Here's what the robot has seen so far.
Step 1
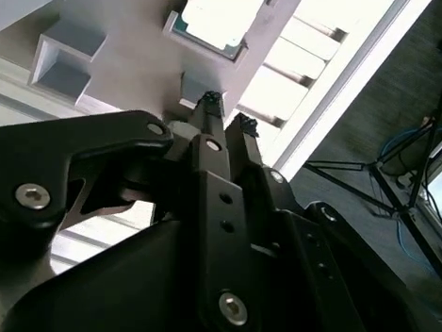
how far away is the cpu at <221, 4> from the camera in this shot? About 23.0 cm from the camera.
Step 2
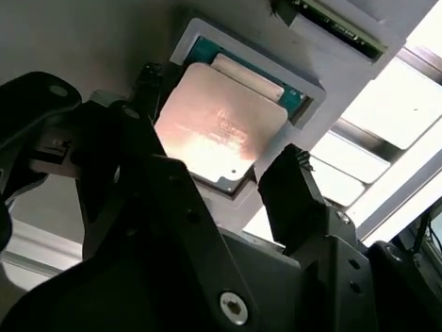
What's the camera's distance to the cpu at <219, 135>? About 14.4 cm from the camera.
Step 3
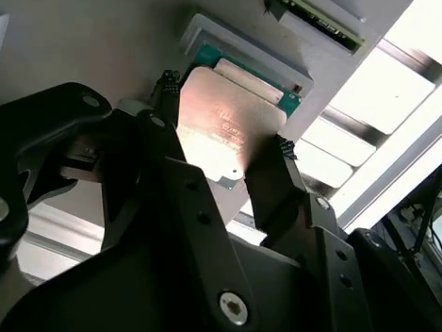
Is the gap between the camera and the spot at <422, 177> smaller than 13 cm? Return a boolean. False
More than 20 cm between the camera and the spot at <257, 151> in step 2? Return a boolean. False
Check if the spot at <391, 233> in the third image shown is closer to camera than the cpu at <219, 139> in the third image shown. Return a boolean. False
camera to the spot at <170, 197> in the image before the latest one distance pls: Approximately 8.1 cm.
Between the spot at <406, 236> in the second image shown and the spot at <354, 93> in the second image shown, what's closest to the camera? The spot at <354, 93> in the second image shown.
